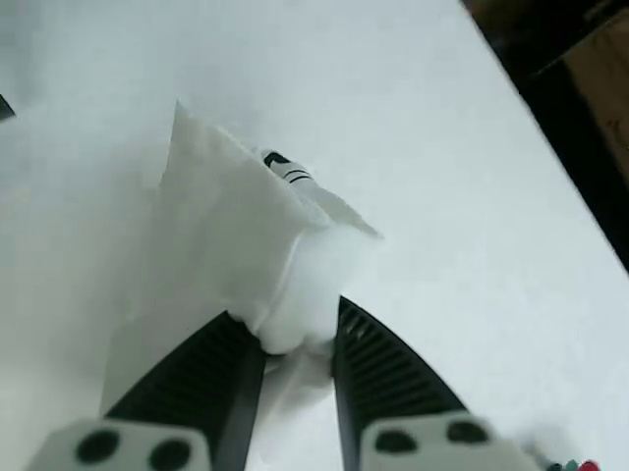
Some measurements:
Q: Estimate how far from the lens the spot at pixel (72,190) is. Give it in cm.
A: 30.4
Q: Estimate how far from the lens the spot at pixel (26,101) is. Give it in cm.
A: 30.9
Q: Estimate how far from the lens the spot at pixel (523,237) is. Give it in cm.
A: 39.9
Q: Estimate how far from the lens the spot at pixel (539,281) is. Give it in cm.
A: 39.3
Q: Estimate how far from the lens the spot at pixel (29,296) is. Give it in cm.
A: 28.4
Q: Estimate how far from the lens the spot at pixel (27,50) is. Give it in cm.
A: 31.7
